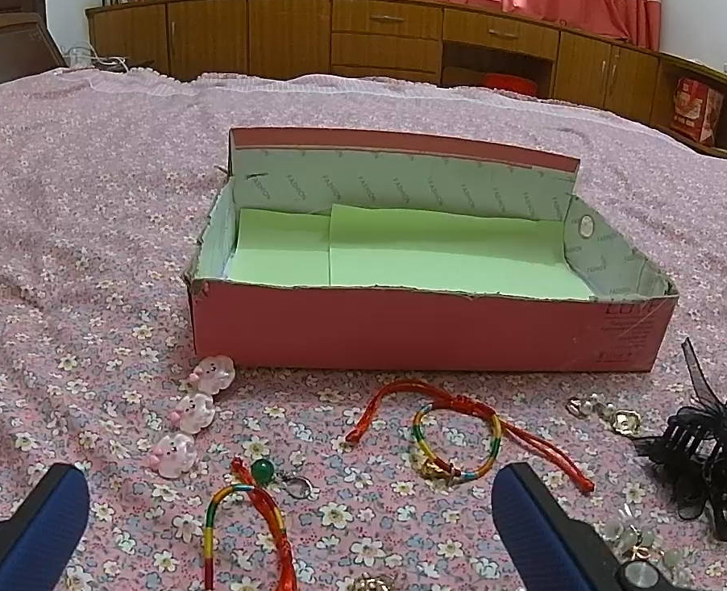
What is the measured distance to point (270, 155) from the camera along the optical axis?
0.342 metres

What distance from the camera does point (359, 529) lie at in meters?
0.175

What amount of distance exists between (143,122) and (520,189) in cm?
47.2

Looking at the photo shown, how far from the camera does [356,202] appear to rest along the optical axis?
1.221ft

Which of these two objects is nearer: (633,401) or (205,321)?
(205,321)

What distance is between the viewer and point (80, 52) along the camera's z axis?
1.573m

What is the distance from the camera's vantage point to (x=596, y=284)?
0.350 meters

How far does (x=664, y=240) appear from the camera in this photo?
1.448 ft

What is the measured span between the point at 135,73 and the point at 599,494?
1428mm

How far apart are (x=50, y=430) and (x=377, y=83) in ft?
4.021

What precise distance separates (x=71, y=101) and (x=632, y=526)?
0.984 meters

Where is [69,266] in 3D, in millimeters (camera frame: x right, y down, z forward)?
(-200, -23, 298)

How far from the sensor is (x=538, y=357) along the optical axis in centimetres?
25.2

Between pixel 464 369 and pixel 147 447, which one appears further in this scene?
pixel 464 369

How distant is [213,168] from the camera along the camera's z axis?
0.447m

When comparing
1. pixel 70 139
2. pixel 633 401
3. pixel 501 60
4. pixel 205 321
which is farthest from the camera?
pixel 501 60

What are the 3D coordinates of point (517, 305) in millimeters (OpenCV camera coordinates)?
(74, 4, 228)

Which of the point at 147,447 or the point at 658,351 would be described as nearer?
the point at 147,447

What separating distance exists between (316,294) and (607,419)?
16.5cm

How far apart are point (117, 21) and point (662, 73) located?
2.546 meters

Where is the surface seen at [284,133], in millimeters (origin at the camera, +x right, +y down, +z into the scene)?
(-53, -115, 335)

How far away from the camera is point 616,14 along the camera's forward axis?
7.523 ft

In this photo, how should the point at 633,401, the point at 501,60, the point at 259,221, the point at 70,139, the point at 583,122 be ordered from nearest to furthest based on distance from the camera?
the point at 633,401 < the point at 259,221 < the point at 70,139 < the point at 583,122 < the point at 501,60
